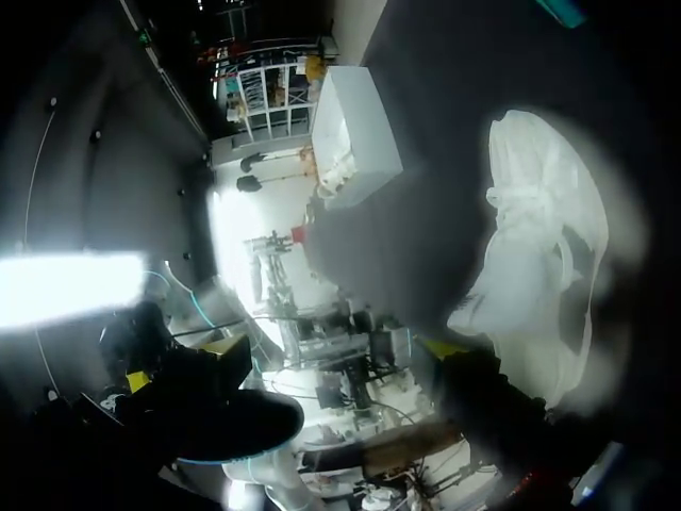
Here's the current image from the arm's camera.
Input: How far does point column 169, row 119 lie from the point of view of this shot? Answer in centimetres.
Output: 253
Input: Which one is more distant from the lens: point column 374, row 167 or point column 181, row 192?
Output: point column 181, row 192
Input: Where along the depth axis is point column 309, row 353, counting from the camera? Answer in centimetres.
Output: 203
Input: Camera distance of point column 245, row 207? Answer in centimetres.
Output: 448
